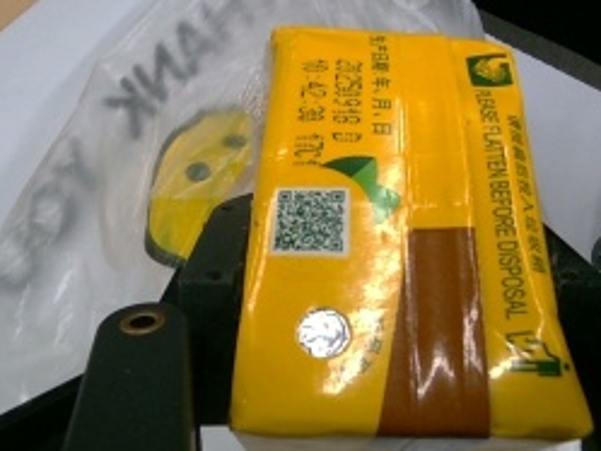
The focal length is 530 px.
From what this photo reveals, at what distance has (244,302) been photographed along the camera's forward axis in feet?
0.245

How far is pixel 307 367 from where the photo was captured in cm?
6.9

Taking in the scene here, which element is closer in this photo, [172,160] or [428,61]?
[428,61]

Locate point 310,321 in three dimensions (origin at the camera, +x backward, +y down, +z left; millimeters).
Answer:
(-72, 13, -1)

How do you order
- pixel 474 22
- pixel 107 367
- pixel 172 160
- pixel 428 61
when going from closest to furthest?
pixel 107 367, pixel 428 61, pixel 172 160, pixel 474 22

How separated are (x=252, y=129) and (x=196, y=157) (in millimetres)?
35

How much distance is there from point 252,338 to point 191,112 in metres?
0.232

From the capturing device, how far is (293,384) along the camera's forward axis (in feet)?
0.225

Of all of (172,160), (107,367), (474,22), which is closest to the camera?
(107,367)

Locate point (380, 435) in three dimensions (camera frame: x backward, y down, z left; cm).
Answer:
(-6.6, 2.7, -1.0)

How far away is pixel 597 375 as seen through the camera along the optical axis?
7.4cm

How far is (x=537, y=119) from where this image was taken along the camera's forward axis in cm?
37.7

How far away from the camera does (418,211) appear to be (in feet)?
0.262

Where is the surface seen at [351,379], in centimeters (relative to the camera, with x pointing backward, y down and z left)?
(-6.9, 2.0, -0.7)

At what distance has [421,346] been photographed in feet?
0.230

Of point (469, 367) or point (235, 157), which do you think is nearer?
point (469, 367)

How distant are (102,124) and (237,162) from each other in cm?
6.8

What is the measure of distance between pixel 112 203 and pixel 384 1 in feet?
0.690

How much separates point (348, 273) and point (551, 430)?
3.3cm

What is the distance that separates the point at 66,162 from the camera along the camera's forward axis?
0.800 ft

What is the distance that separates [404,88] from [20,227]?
0.224 meters

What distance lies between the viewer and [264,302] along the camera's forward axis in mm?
74
